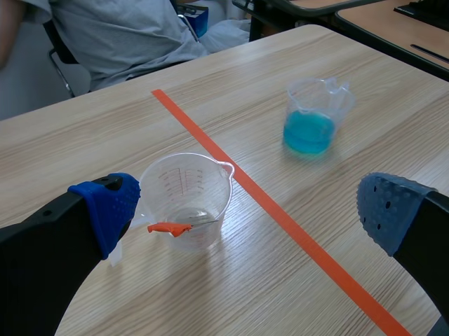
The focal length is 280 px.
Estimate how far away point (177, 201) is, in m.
0.354
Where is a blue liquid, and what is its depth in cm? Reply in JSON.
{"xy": [307, 131], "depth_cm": 39.2}
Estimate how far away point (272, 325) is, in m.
0.273
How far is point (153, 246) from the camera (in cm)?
32.2
